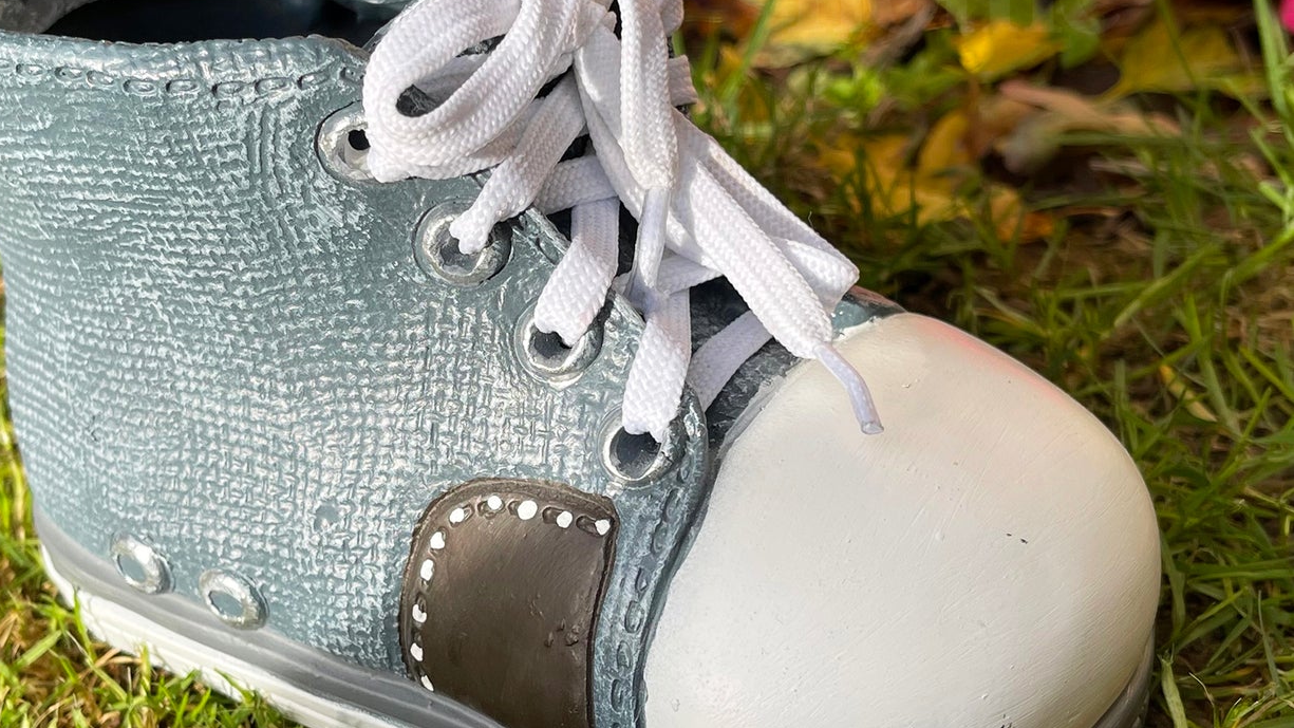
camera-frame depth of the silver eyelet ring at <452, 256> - 38.1 cm
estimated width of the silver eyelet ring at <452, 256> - 1.6 cm
